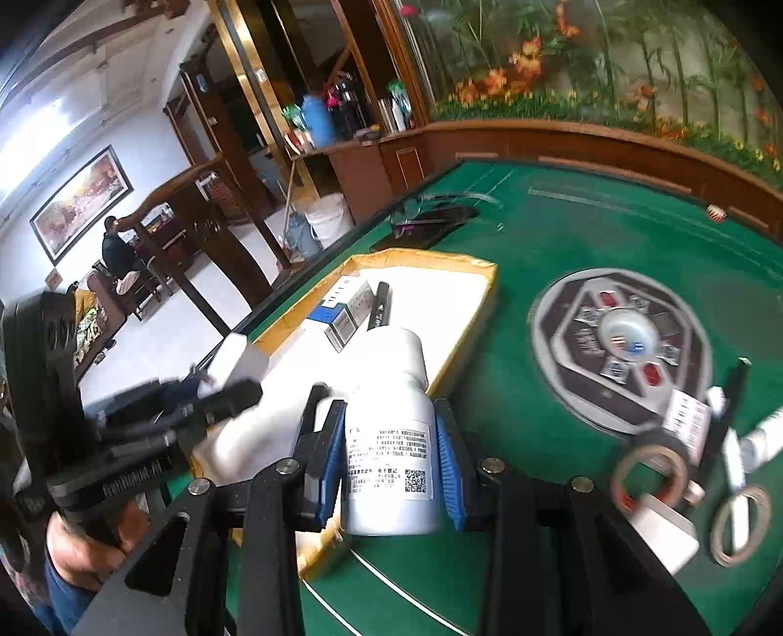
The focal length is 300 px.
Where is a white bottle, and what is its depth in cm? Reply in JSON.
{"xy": [392, 491], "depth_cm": 8.1}
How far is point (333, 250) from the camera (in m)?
0.435
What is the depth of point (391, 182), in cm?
142.5
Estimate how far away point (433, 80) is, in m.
1.055
